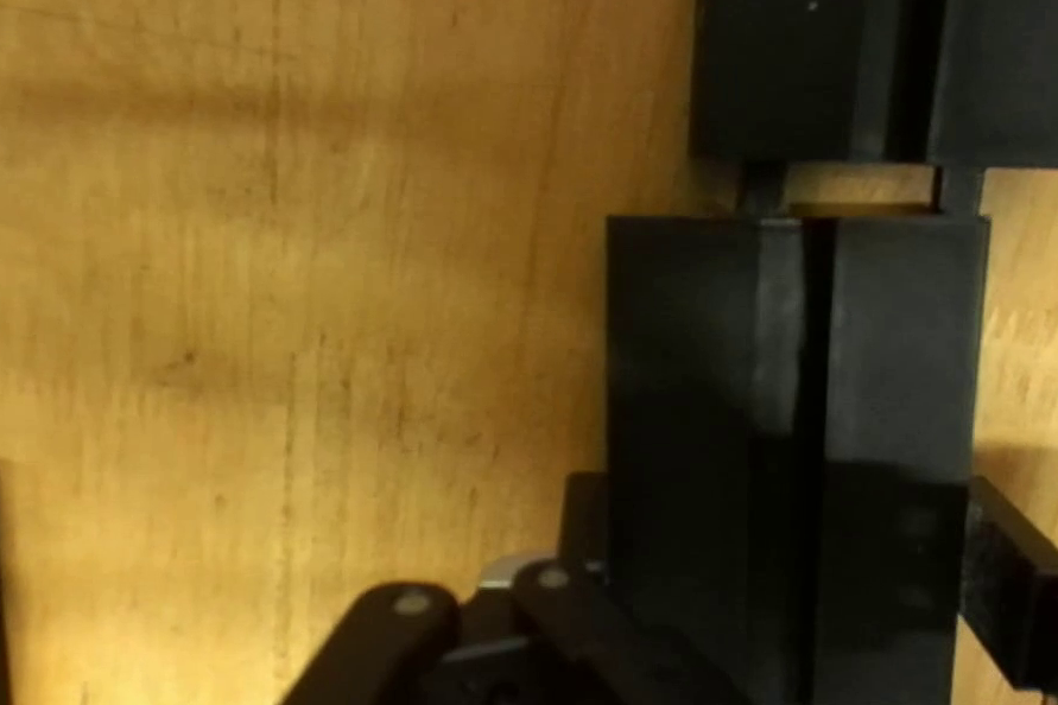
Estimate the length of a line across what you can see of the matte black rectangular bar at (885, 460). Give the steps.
True size ≈ 2.4 cm
Edge pixels: (824, 457), (970, 466)
Size in the image = √((970 − 824)² + (466 − 457)²) = 146 px
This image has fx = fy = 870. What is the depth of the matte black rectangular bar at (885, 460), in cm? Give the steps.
Depth = focal length × true size / size in the image = 870 × 2.4 / 146 = 14.3 cm
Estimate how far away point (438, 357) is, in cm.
16.6
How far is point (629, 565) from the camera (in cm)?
14.6
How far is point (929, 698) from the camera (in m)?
0.151
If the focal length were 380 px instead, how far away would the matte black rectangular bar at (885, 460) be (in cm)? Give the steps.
Depth = focal length × true size / size in the image = 380 × 2.4 / 146 = 6.2 cm
